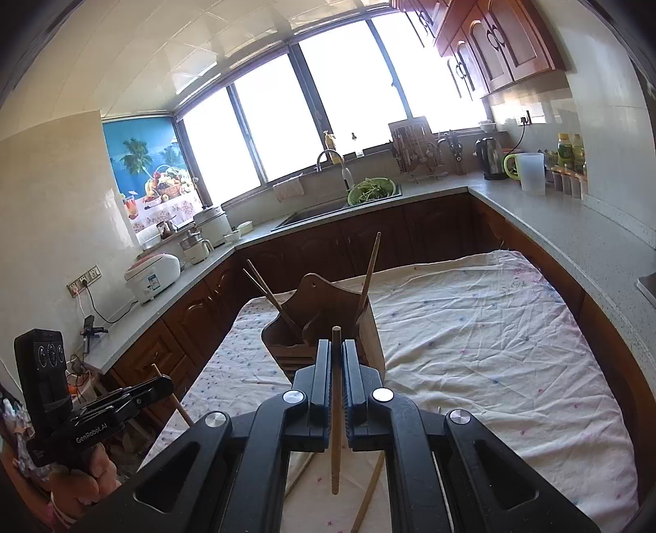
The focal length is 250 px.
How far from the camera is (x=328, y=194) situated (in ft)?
5.85

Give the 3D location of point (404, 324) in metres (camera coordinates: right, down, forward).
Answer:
(0.137, 0.082, 0.466)

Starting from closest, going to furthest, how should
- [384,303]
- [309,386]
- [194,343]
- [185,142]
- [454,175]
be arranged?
[309,386]
[384,303]
[194,343]
[454,175]
[185,142]

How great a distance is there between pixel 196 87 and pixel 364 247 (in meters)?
2.19

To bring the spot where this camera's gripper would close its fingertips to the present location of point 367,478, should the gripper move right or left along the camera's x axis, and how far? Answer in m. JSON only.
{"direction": "right", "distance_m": 0.039}

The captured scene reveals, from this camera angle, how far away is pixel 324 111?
1.65 meters

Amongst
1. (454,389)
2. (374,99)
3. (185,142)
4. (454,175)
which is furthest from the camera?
(185,142)

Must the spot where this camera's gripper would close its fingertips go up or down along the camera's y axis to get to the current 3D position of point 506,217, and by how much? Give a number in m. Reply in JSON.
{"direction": "up", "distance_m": 0.244}

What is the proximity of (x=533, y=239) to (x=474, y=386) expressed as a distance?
46.3 cm

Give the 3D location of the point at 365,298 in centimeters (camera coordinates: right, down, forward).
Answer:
(4.0, 2.1, 31.8)

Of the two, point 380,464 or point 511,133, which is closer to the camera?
point 380,464

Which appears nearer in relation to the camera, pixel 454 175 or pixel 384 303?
pixel 384 303

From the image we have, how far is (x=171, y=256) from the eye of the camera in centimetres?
122.1

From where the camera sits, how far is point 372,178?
1517mm

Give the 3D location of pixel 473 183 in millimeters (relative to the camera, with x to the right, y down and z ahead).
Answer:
(714, -498, 1073)

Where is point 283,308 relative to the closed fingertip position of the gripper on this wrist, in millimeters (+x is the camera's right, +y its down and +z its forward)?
(-79, 5, 254)

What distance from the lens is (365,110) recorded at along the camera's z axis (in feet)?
5.20

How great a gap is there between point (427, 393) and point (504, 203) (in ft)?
2.43

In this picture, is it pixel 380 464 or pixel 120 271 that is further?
pixel 120 271

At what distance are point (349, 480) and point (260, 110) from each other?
93.08 inches

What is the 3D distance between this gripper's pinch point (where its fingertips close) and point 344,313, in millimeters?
222

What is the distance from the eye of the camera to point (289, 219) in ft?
5.54

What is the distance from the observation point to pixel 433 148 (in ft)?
4.31

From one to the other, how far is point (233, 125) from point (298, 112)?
63.4 cm

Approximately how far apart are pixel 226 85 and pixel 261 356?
7.656 ft

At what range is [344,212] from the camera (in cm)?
128.6

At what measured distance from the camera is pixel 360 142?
1693 millimetres
